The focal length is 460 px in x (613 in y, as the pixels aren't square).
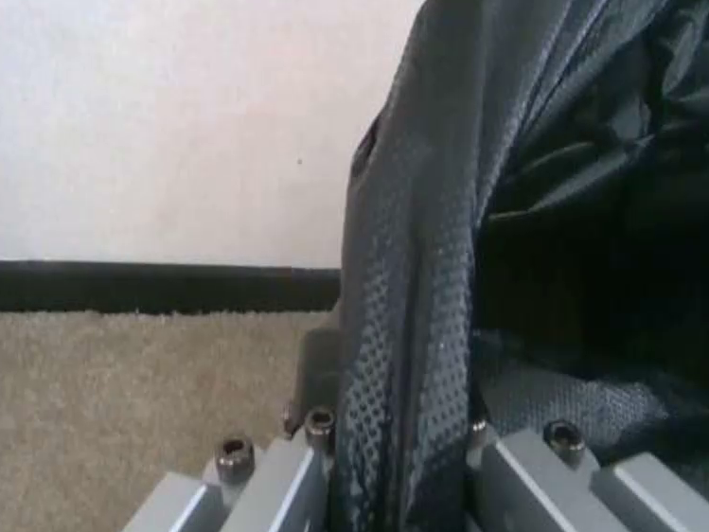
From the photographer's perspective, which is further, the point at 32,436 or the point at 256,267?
the point at 256,267

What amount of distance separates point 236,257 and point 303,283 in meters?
0.085

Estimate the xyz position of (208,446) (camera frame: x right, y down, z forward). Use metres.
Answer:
(-0.147, 0.137, 0.462)

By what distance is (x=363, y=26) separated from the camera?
40.0 cm

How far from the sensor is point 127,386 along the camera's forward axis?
1.545 ft

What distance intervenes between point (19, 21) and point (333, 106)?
254 mm

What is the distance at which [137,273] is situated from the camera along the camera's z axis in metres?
0.498

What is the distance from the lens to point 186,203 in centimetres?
46.8

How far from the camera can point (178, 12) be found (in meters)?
0.360

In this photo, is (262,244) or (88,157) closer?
(88,157)

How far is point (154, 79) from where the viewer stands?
387mm

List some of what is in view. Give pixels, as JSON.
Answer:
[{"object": "film", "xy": [399, 389]}]

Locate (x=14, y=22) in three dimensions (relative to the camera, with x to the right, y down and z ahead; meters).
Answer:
(-0.253, -0.137, 0.338)

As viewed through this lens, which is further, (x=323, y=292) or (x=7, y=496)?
(x=323, y=292)

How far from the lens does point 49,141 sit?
0.398 metres

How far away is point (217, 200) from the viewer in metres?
0.475

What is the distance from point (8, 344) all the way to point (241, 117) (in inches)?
11.83

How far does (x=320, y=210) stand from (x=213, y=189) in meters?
0.116
